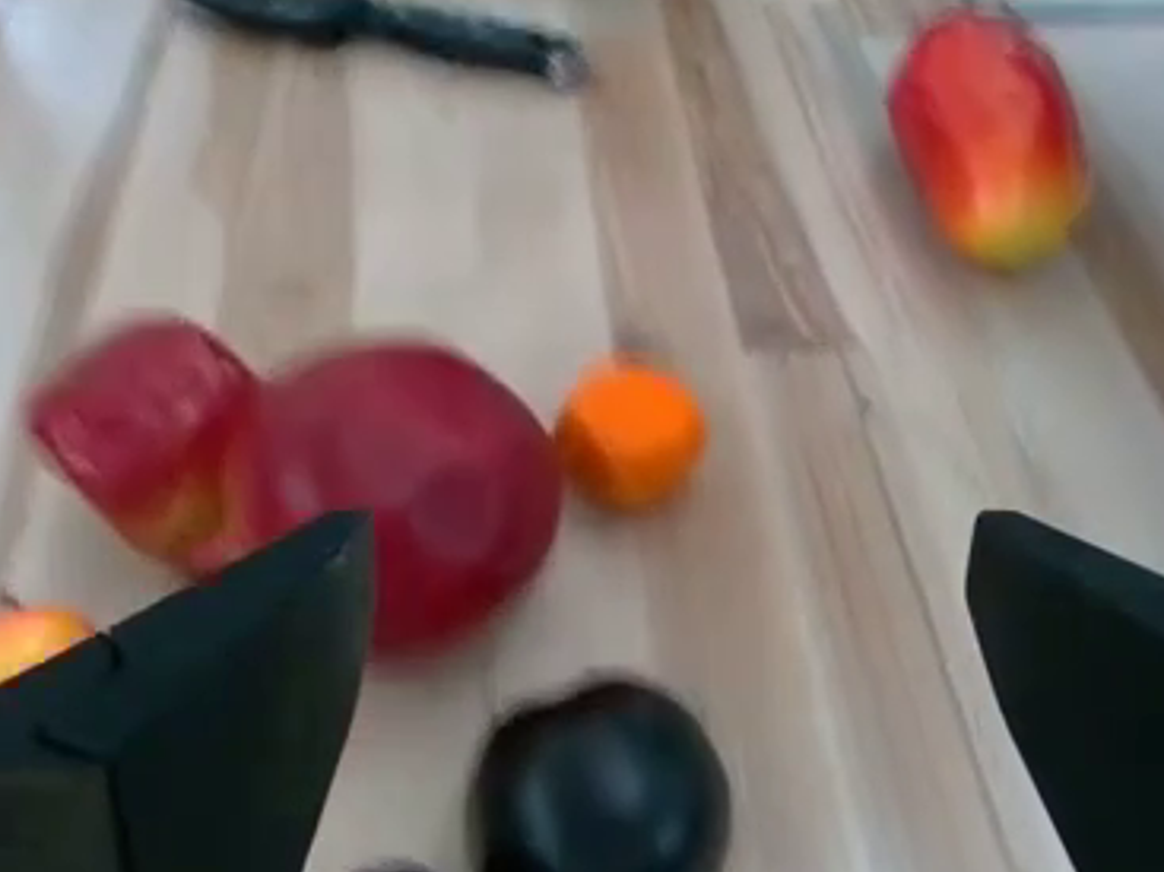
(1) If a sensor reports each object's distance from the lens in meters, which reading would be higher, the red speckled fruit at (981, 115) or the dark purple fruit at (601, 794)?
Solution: the red speckled fruit
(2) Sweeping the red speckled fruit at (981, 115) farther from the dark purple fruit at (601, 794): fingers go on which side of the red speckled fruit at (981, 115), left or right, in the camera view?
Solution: left
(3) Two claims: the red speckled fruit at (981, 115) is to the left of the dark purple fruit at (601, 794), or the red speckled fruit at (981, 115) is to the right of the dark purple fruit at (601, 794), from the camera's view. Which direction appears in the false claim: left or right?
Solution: left
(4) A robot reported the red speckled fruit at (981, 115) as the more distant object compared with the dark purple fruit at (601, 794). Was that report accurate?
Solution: yes
